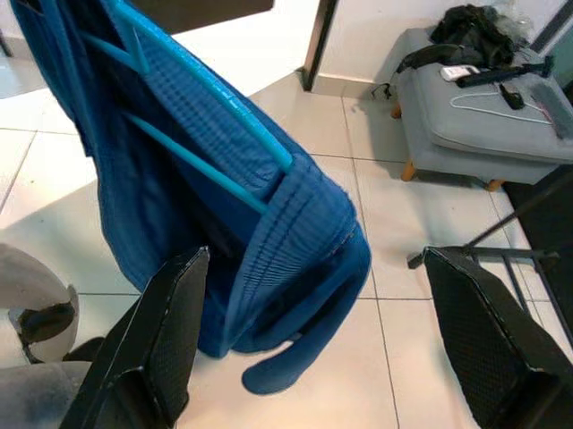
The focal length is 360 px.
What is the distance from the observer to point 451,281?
0.09 metres

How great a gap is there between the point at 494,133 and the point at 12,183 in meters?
1.35

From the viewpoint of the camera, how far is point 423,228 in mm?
1159

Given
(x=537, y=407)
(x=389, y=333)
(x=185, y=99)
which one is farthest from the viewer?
(x=389, y=333)

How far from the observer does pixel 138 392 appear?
0.07m

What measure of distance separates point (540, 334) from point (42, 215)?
1.16m

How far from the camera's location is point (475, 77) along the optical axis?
3.382 ft

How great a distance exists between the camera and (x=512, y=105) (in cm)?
101.9

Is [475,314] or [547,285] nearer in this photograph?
[475,314]

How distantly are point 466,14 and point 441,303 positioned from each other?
3.906 feet

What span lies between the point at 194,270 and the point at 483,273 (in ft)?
0.24

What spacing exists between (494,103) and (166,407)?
118.0 centimetres

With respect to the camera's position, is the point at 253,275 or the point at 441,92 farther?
the point at 441,92

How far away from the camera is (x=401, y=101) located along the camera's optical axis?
1.20 meters

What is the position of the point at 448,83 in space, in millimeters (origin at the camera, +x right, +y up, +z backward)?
(464, 361, -1031)

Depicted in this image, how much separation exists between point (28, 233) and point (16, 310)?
445 millimetres

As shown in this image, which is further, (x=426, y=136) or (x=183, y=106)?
(x=426, y=136)

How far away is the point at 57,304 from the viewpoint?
62.5cm

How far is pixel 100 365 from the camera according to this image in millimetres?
69

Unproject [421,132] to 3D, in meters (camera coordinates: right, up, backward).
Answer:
(0.395, 0.225, -1.057)

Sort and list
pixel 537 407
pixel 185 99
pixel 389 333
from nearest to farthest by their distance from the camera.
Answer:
pixel 537 407, pixel 185 99, pixel 389 333

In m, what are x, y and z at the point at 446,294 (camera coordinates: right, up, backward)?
(0.042, -0.023, -0.095)

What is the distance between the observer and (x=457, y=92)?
3.339 feet
